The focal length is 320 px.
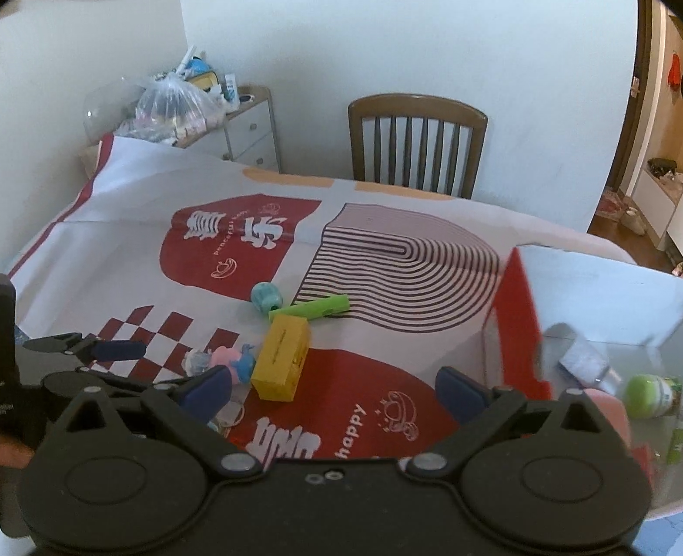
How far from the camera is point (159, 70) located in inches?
34.32

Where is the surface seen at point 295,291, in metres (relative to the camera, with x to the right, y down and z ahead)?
(-0.051, 0.015, 0.357)

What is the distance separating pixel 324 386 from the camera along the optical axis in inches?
10.56

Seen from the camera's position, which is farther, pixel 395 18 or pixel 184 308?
pixel 395 18

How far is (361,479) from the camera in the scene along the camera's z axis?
0.051 m

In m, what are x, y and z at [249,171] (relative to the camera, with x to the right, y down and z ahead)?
(-0.177, -0.208, 0.591)

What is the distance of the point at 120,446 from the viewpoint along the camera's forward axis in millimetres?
50

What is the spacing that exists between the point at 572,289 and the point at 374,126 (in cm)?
93.7

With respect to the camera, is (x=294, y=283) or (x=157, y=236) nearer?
(x=294, y=283)

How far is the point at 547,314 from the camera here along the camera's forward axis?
0.271m

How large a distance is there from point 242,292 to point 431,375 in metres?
0.225

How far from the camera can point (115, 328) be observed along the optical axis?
0.327 metres

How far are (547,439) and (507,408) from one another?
0.058 feet

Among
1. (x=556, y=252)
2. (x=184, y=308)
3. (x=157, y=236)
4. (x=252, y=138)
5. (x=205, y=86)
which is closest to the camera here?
(x=556, y=252)

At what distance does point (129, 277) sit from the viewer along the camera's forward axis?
0.392 m

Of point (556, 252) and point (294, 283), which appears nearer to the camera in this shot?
point (556, 252)

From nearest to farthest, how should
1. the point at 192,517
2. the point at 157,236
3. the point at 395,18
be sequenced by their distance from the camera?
the point at 192,517 → the point at 157,236 → the point at 395,18

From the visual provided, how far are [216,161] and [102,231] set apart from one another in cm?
29.3

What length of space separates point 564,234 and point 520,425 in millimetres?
469

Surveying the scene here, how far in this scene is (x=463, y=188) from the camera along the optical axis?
3.564 ft

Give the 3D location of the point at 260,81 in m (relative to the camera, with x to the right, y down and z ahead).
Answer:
(-0.299, -0.748, 1.039)

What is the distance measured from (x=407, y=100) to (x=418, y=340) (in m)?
0.901

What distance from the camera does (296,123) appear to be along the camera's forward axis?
1131mm
